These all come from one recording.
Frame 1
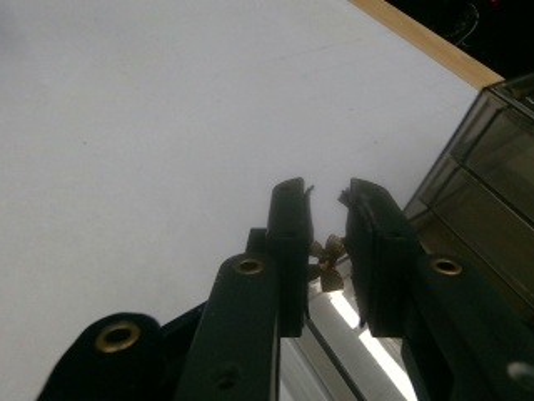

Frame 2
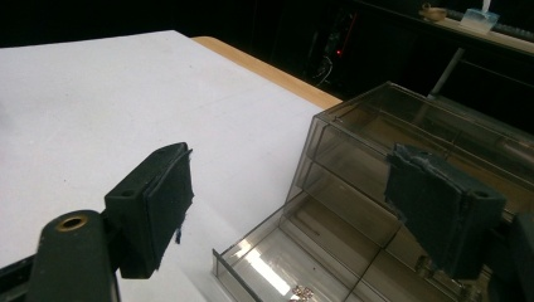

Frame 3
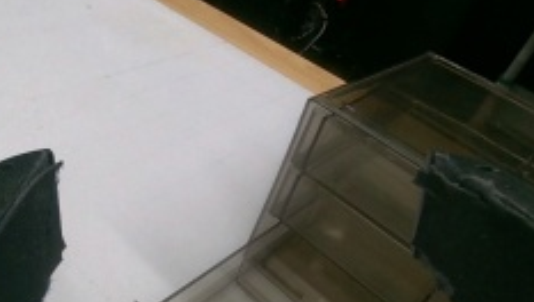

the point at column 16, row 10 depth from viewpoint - 40 centimetres
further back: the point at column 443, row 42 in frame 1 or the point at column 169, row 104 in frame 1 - The point at column 443, row 42 in frame 1
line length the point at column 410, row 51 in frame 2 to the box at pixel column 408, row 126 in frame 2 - 149 centimetres
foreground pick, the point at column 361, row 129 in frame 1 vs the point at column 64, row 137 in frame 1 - The point at column 64, row 137 in frame 1
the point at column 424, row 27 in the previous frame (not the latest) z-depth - 89 centimetres
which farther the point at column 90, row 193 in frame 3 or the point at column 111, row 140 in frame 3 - The point at column 111, row 140 in frame 3
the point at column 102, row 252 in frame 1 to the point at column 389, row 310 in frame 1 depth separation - 10 centimetres
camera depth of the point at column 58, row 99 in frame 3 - 32 centimetres
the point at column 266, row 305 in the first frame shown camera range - 6 centimetres
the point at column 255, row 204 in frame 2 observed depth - 25 centimetres
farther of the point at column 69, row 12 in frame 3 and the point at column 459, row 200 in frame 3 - The point at column 69, row 12 in frame 3
